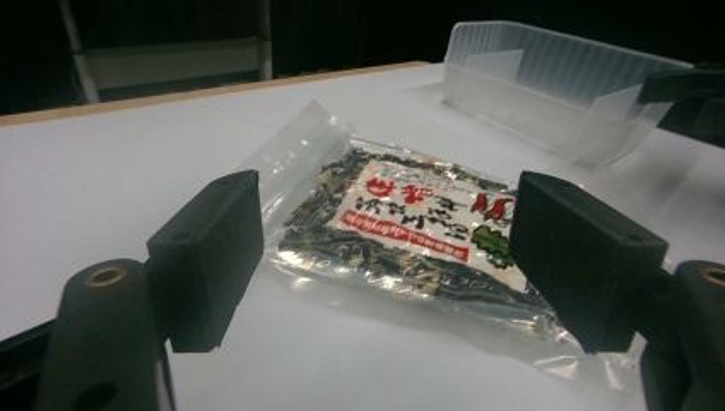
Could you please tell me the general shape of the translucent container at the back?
Rectangular, with an open top

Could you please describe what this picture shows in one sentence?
A gripper's two dark jaws are positioned around a clear plastic packet of dark, dried-looking contents on a white surface, with a translucent plastic container behind it.

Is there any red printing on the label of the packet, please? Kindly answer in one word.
Yes

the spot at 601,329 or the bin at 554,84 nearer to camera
The spot at 601,329.

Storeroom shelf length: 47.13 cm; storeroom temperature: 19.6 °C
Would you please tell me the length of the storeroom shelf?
The storeroom shelf is 47.13 cm long.

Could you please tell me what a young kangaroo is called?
A joey

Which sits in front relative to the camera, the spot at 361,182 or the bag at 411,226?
The bag at 411,226.

